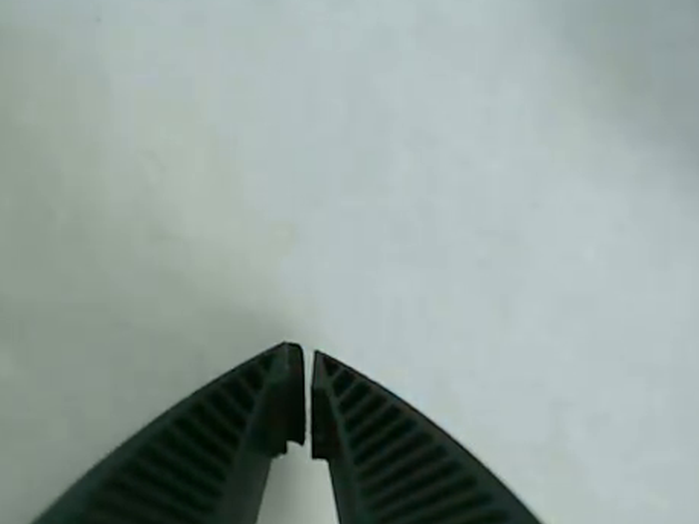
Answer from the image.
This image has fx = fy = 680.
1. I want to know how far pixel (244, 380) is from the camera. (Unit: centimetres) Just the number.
11.5
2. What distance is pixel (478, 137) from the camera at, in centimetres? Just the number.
14.2
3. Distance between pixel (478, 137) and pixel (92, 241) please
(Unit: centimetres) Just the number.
8.2
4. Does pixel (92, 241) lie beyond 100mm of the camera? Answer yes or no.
yes
